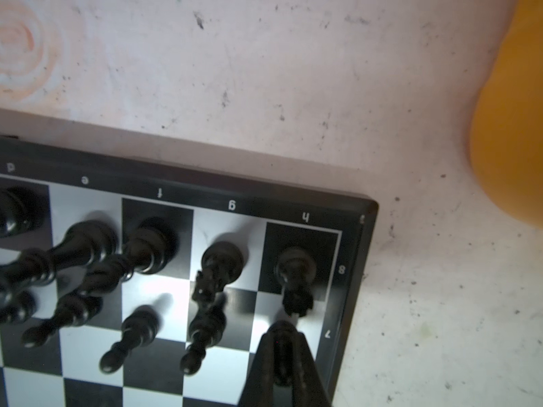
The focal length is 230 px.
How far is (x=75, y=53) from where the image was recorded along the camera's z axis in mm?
110

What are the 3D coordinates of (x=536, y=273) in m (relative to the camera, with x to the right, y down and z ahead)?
(0.137, 0.034, 0.109)

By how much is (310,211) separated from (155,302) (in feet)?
0.27

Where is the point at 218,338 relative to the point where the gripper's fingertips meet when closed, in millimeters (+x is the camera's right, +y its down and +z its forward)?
(-28, 4, 13)

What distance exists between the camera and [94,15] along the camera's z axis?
4.21 inches

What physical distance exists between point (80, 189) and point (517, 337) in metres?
0.23

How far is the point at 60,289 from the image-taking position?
113mm

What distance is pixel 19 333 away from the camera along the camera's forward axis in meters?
0.12

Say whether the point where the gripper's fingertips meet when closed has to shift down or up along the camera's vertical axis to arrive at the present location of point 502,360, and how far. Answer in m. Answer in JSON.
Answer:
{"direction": "down", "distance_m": 0.028}

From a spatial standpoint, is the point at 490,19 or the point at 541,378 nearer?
the point at 490,19

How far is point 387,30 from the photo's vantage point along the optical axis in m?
0.10

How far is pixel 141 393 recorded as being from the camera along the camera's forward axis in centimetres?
12.0

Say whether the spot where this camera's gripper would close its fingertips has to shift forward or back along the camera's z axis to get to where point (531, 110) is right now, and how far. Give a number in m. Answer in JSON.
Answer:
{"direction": "back", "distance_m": 0.024}

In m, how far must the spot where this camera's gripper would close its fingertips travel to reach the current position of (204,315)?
0.04

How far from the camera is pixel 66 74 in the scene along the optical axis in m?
0.11

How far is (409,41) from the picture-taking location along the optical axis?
98mm

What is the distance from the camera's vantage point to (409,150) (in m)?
0.10

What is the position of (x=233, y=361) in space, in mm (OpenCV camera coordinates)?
(-19, 75, 112)

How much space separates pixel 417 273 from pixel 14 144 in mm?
195

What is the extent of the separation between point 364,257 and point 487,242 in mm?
68

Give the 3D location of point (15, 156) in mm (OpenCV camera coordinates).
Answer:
(-108, -18, 103)

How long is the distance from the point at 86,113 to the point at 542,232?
0.745 ft

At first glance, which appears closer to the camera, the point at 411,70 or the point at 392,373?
the point at 411,70
